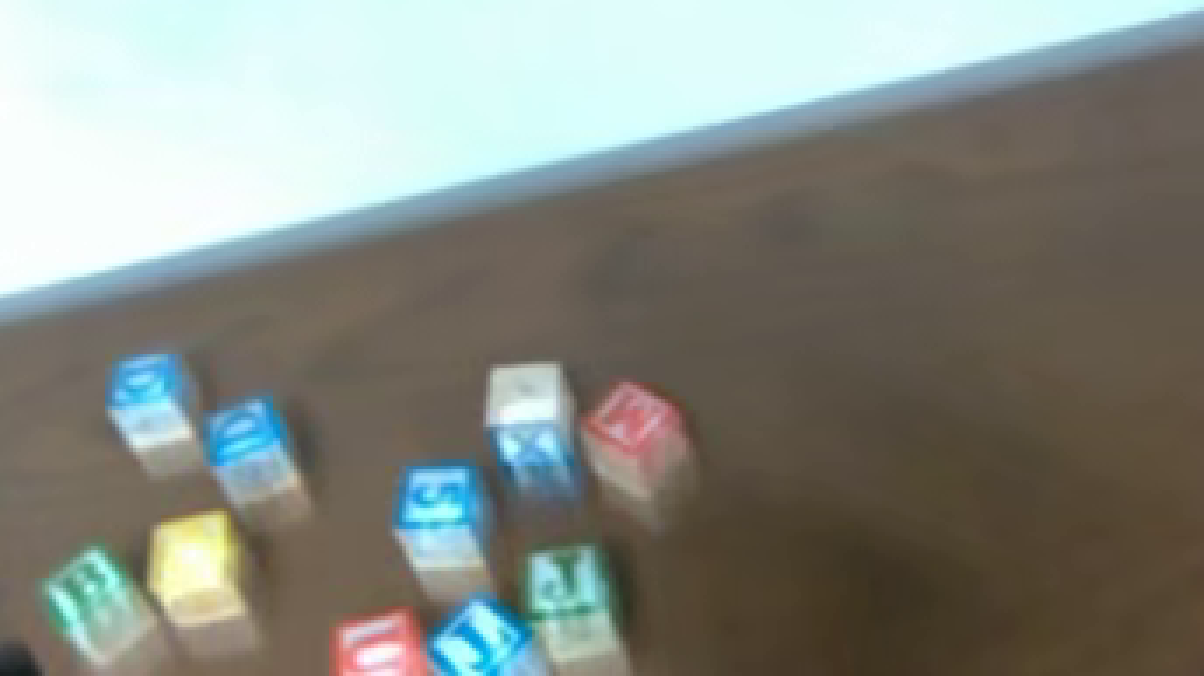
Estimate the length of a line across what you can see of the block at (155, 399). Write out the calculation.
Actual span ≈ 5.4 cm
Opposite edges: (155, 355), (155, 474)
Span in the image = 474 - 355 = 119 px
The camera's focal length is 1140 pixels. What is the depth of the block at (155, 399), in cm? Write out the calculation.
Depth = focal length · actual span / span in the image = 1140 · 5.4 / 119 = 51.7 cm
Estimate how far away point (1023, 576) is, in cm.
41.3
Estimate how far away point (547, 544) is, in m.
0.45
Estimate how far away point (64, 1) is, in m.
0.50
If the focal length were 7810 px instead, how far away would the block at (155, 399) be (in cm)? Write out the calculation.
Depth = focal length · actual span / span in the image = 7810 · 5.4 / 119 = 354.4 cm
